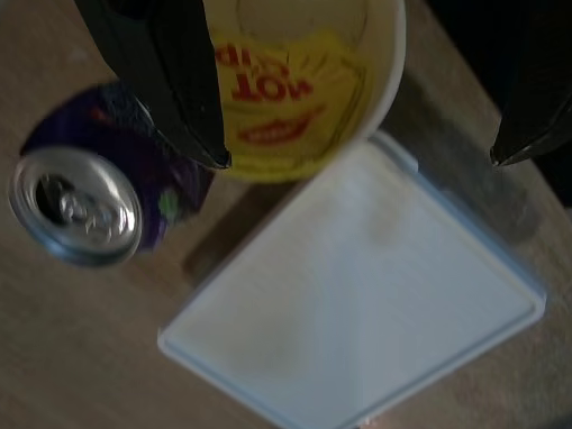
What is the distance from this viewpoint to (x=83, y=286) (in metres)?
0.40

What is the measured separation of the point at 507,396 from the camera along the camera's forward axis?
386 millimetres

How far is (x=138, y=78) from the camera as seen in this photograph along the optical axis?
7.7cm

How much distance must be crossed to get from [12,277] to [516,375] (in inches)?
17.75

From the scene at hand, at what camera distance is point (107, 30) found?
6.9 cm

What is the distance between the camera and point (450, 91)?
0.27m

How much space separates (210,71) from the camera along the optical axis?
0.09 metres

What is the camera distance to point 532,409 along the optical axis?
0.39m

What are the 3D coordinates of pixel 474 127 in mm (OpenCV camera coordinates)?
(122, -56, 282)

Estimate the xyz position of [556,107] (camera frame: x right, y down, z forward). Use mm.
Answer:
(50, -20, 79)

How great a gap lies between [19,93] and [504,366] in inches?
16.85

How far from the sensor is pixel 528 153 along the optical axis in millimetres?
96

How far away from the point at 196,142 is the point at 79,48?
0.24 m

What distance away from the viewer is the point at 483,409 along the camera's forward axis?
396 mm

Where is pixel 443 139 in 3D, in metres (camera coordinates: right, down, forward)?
(0.103, -0.049, 0.286)

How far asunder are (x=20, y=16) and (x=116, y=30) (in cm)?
27.6

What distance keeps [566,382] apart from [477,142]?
24.2 centimetres
